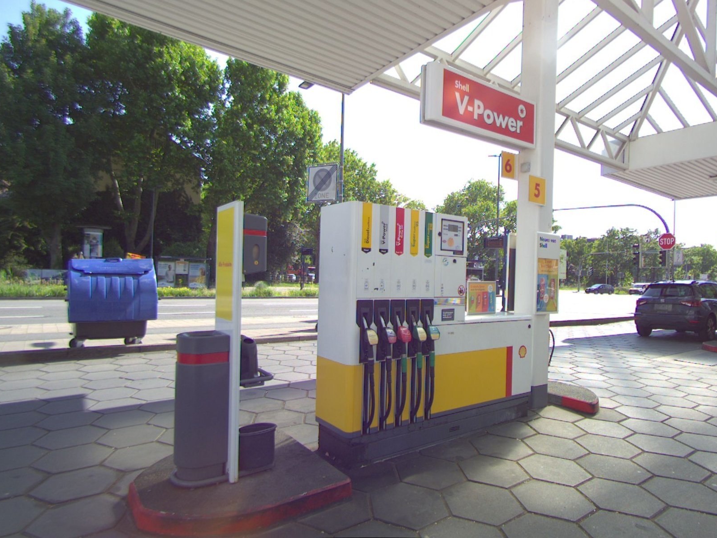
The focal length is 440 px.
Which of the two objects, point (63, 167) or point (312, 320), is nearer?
point (312, 320)

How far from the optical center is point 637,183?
53.4 ft

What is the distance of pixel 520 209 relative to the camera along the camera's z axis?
492 centimetres

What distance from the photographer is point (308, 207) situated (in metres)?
69.4

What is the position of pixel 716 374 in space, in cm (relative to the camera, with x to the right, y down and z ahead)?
(557, 157, 665)

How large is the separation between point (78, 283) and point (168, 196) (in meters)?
41.4

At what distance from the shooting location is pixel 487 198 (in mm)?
72476

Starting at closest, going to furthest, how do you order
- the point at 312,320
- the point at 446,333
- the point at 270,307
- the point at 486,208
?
the point at 312,320, the point at 446,333, the point at 270,307, the point at 486,208

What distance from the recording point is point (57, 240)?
35.0 meters

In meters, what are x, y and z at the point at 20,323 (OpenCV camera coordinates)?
(-8.38, 1.32, 11.28)

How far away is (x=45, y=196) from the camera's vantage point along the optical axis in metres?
32.3

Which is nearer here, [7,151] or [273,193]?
[7,151]

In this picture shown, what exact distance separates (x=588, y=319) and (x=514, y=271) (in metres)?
13.2

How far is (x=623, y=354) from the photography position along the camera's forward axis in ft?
25.9

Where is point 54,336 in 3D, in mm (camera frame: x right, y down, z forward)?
(-5847, 1262, 8717)

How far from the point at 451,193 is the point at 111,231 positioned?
55.2m

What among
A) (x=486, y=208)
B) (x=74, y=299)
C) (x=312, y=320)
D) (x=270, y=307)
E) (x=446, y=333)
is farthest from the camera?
(x=486, y=208)

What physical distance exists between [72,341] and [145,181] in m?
31.7

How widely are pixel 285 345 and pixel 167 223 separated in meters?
40.8

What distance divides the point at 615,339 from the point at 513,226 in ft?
23.4

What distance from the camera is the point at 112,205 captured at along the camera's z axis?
138 feet

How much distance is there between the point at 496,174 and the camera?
5.09 meters

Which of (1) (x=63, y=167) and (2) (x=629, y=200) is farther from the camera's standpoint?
(1) (x=63, y=167)
